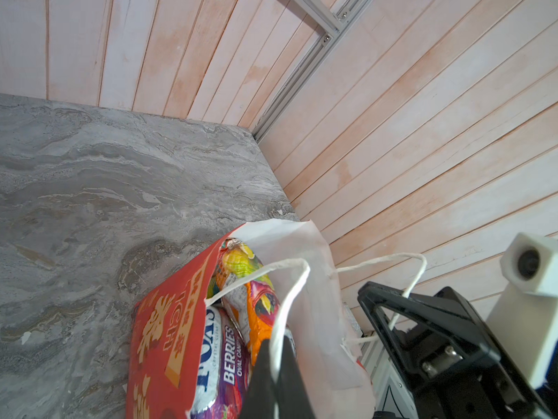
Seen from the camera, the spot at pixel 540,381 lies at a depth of 14.8 cm.
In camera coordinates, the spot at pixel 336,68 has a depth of 68.4 cm.
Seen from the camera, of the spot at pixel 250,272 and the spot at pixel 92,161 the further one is the spot at pixel 92,161.
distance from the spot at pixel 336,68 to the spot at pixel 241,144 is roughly 34.4 cm
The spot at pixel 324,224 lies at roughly 78.6 cm from the camera.
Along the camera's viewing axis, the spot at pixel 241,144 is 74.8 cm out.
